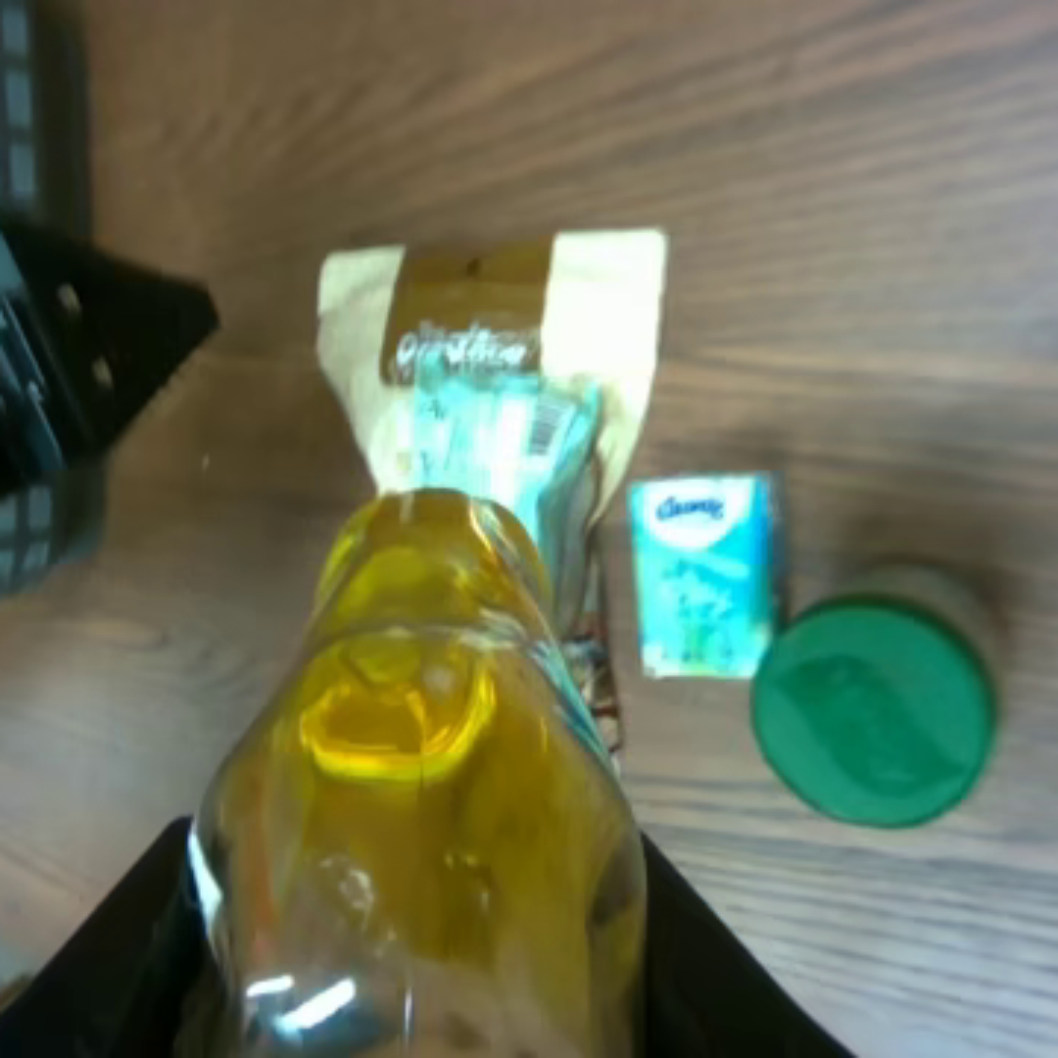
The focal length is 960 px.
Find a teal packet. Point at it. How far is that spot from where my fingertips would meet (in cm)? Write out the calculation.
Where the fingertips would meet: pixel (433, 874), depth ≈ 9.5 cm
Teal packet: pixel (700, 515), depth ≈ 34.9 cm
Forward = object depth - fingertip depth = 34.9 - 9.5 = 25.4 cm
Right of the fingertips ≈ 9.7 cm
Down from the fingertips ≈ -3.8 cm
Total distance = sqrt(forward^2 + right^2 + down^2) = sqrt(25.4^2 + 9.7^2 + (-3.8)^2) = 27.5 cm
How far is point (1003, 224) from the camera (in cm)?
30.9
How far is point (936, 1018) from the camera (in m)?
0.347
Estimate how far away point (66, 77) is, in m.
0.530
